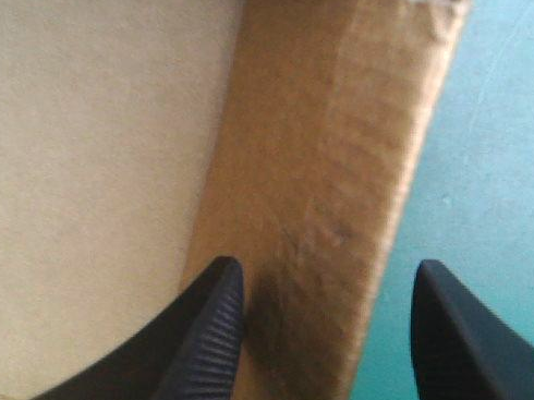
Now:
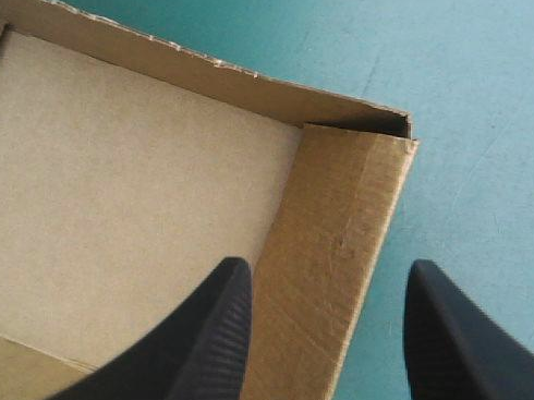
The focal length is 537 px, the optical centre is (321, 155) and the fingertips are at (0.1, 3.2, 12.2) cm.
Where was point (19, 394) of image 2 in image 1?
out of view
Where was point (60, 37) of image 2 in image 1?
out of view
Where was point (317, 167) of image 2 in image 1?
[260, 68]
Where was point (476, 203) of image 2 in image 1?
[521, 85]
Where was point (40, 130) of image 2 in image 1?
out of view
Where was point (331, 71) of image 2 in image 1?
out of view
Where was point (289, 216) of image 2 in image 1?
[227, 159]
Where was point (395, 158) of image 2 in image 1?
[403, 56]
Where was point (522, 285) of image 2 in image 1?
out of view
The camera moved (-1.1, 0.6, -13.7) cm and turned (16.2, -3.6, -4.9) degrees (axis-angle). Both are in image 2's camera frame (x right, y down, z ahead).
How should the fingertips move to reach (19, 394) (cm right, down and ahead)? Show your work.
In image 1: out of view, so can't triangulate
Estimated depth ≈ 26.2 cm
Right of the camera ≈ -14.6 cm
Down from the camera ≈ 11.5 cm
From the fingertips = (right, down, depth) - fingertips = (-14.6, 11.5, 26.2) - (0.1, 3.2, 12.2) = (-14.7, 8.3, 14.0) cm
Is that point where the fingertips would close? no
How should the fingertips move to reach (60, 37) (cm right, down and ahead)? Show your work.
In image 1: out of view, so can't triangulate
Estimated depth ≈ 29.8 cm
Right of the camera ≈ -14.3 cm
Down from the camera ≈ -6.5 cm
From the fingertips = (right, down, depth) - fingertips = (-14.3, -6.5, 29.8) - (0.1, 3.2, 12.2) = (-14.4, -9.7, 17.6) cm
Is that point where the fingertips would close? no
